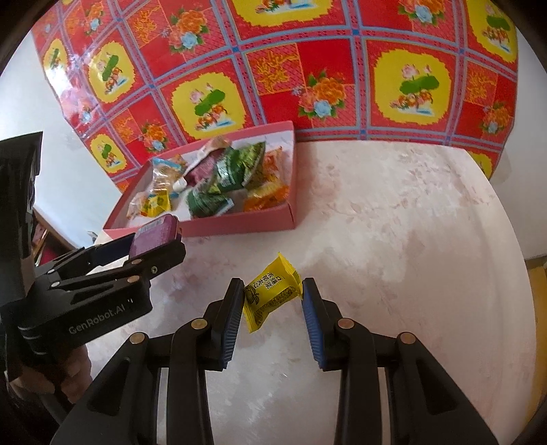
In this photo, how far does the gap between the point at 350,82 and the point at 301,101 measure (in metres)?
0.07

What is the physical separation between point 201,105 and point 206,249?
0.21 metres

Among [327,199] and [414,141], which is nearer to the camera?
[327,199]

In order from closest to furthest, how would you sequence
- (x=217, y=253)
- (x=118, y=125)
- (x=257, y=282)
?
(x=257, y=282)
(x=217, y=253)
(x=118, y=125)

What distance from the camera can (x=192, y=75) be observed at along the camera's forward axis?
0.719ft

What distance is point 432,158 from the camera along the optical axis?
20.5cm

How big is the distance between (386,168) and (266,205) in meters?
0.15

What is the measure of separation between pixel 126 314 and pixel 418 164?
0.31m

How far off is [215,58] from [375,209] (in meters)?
0.27

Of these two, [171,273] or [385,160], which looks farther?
[385,160]

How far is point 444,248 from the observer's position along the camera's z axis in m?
0.14

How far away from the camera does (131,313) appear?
8.1 centimetres

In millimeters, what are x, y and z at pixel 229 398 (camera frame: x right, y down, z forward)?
(-33, 124, 115)

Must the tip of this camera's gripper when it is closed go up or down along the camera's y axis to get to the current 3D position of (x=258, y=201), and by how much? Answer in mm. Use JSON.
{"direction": "up", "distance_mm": 64}

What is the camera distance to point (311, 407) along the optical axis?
0.10 metres

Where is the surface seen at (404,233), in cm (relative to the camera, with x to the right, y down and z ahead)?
(11.7, 0.3, 16.2)

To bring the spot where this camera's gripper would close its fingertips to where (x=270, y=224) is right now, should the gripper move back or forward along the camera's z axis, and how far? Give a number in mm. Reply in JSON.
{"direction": "forward", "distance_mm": 61}

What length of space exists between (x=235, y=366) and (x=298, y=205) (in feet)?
0.53

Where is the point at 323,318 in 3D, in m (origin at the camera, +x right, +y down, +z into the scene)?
(0.020, 0.037, 0.080)

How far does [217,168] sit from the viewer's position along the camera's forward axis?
0.644 feet

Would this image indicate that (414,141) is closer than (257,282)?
No

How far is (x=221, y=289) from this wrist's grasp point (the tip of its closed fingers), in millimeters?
68

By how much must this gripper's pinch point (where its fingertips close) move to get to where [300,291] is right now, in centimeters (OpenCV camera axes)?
(1.3, -0.2, -1.7)

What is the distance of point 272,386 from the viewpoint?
0.12 meters

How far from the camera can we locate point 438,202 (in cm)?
16.7

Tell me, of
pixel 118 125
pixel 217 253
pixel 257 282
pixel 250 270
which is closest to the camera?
pixel 257 282

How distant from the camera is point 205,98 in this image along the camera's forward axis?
0.820 ft
